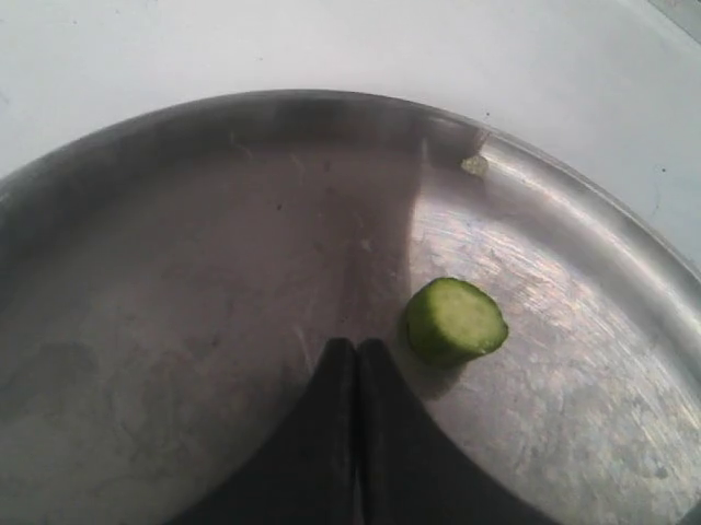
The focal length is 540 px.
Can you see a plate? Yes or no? yes
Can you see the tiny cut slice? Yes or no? yes
